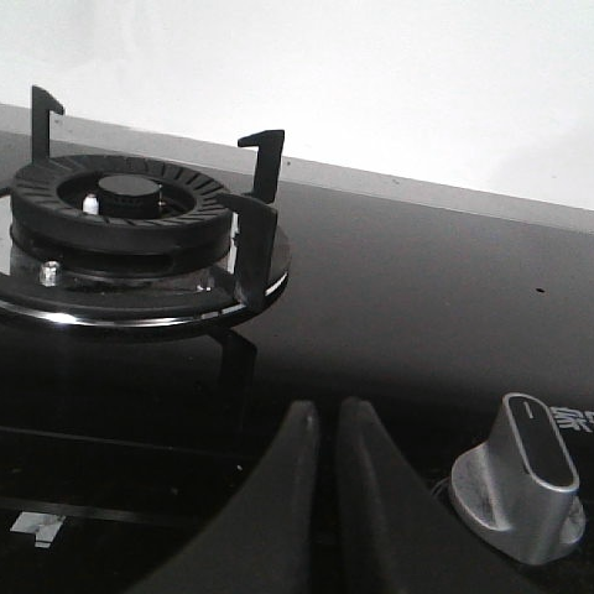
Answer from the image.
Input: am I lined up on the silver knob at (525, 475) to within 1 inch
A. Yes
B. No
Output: B
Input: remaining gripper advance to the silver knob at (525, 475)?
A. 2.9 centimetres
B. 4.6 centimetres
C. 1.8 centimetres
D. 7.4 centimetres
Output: B
